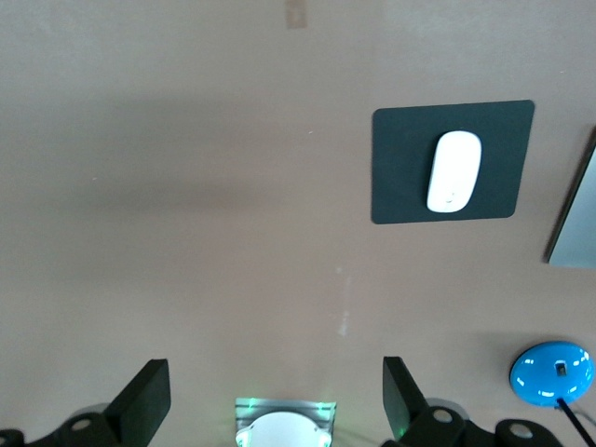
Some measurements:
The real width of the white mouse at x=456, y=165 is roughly 61 millimeters.
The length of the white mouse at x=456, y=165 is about 108 millimeters.
